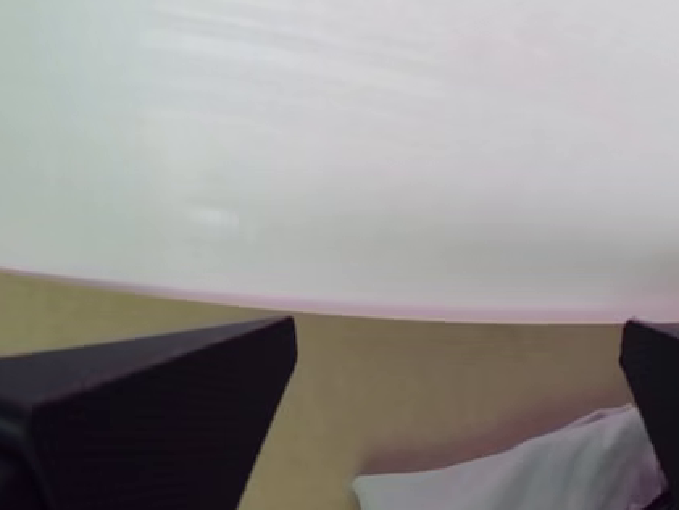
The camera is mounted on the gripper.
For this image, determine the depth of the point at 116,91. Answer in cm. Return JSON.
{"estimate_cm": 36.7}
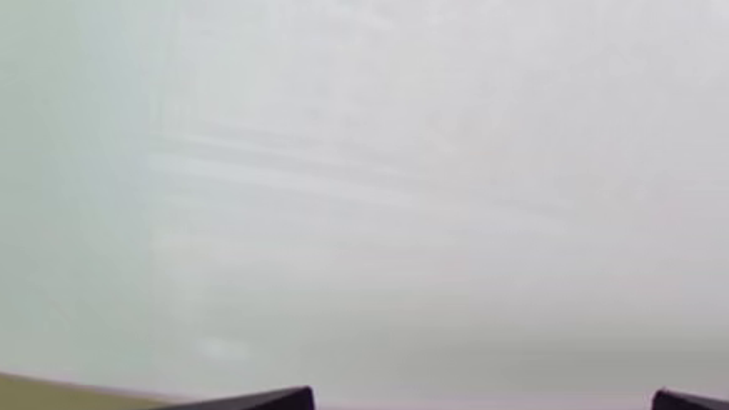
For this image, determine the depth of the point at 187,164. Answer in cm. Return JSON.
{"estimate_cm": 42.6}
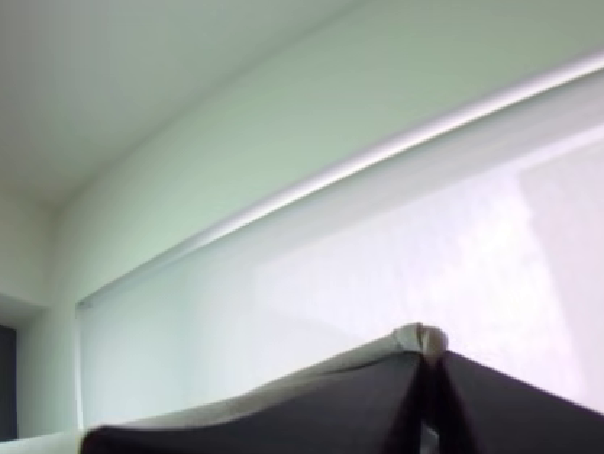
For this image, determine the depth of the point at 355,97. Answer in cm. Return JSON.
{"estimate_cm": 97.3}
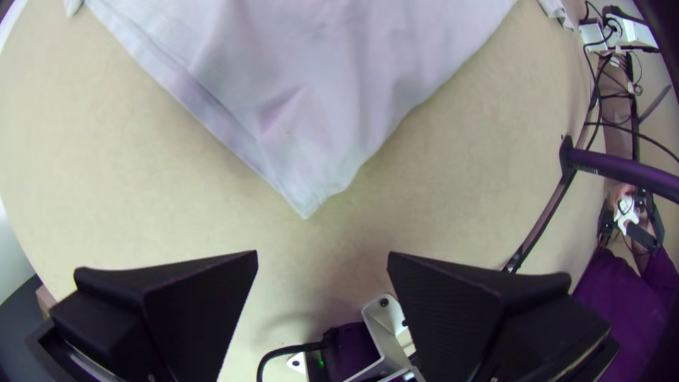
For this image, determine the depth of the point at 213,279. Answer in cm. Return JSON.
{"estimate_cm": 7.0}
